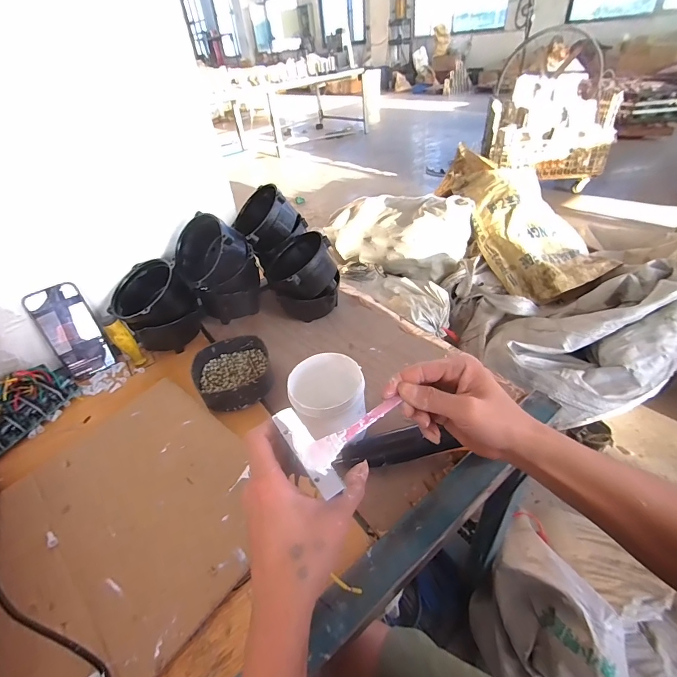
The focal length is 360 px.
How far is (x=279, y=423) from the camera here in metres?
0.305

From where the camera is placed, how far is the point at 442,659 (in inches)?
18.49

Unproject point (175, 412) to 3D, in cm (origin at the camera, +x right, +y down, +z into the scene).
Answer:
(-24.8, 11.1, 54.4)

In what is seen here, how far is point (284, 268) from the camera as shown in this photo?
71.5 centimetres

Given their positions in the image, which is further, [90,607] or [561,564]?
[561,564]

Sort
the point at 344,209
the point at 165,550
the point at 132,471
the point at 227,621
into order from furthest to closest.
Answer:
the point at 344,209 > the point at 132,471 > the point at 165,550 > the point at 227,621

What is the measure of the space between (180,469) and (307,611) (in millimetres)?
294

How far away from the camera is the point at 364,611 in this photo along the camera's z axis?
358 mm

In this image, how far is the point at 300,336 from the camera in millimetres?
685

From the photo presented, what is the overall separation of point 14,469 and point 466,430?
2.003 feet

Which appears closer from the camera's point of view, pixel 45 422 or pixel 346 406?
pixel 346 406

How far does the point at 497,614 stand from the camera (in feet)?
2.738

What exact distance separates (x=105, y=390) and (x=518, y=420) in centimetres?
63.5

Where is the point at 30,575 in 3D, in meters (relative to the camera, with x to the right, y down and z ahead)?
(-0.339, 0.260, 0.395)

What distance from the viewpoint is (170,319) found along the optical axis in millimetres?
646

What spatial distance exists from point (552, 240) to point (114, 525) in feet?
5.980

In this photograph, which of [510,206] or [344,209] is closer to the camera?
[510,206]

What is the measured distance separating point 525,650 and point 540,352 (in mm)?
827

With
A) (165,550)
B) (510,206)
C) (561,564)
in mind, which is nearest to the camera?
(165,550)

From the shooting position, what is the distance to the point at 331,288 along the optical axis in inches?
26.08

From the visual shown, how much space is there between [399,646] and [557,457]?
355 millimetres

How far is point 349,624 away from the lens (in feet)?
1.149

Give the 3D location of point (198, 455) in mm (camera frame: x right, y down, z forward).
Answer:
(-191, 158, 489)
